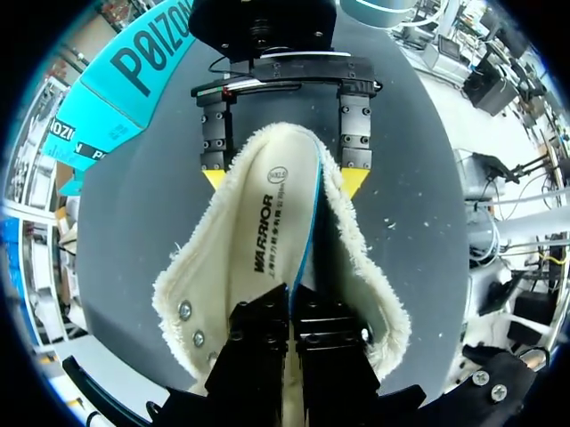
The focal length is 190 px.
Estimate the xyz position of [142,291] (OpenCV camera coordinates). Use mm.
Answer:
(-180, 88, 163)

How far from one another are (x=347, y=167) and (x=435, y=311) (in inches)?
6.39

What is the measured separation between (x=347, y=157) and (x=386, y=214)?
67 millimetres

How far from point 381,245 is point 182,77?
36.8 cm

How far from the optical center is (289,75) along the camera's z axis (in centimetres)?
9.2

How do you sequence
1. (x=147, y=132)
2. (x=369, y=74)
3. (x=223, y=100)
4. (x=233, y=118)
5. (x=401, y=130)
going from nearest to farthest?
(x=369, y=74) < (x=223, y=100) < (x=401, y=130) < (x=233, y=118) < (x=147, y=132)

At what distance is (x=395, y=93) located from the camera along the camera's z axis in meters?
0.162

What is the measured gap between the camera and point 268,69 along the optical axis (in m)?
0.093

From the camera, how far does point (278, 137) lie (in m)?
0.122

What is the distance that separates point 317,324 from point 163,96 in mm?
355

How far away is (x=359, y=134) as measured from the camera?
4.18 inches

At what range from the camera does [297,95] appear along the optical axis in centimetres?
17.2

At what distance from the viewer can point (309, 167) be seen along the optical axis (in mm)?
120

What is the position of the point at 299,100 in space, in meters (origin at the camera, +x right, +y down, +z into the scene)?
(0.010, -0.125, 0.171)

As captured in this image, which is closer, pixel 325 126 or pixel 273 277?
pixel 273 277

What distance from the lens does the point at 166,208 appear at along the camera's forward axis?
17.2 centimetres

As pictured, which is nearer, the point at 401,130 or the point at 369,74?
the point at 369,74

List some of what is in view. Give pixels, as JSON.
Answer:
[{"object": "insole", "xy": [258, 222]}]
